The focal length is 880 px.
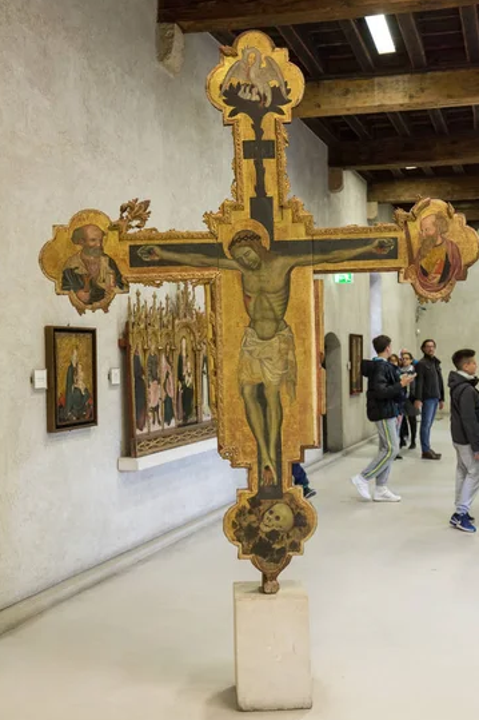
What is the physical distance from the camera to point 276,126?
407 centimetres

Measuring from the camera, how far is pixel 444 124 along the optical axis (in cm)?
1362

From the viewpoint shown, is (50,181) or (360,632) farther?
(50,181)

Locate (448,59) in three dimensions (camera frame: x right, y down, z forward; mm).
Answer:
(2540, -3641, 10662)

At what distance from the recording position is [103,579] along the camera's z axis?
254 inches

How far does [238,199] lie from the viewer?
162 inches

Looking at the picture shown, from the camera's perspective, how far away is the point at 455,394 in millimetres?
7931

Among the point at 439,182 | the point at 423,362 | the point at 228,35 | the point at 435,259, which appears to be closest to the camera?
the point at 435,259

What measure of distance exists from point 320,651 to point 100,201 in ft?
12.4

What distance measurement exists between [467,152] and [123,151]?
27.5 feet

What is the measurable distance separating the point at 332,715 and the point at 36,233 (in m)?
3.61

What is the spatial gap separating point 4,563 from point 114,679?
1.43 meters

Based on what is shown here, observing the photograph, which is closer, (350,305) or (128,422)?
(128,422)

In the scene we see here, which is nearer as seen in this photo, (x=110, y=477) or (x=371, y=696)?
(x=371, y=696)

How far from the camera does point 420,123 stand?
45.7ft

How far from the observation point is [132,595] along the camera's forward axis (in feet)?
19.8

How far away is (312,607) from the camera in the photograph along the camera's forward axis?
5.68 m

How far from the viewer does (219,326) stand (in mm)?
4064

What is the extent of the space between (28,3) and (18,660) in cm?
412

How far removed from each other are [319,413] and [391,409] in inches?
213

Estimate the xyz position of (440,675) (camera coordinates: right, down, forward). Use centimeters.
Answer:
(101, 158, 440)

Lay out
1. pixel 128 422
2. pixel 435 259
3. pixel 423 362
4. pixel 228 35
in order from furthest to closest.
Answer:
pixel 423 362
pixel 228 35
pixel 128 422
pixel 435 259

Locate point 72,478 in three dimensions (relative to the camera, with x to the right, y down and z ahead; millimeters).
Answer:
(-1203, 857, 6373)
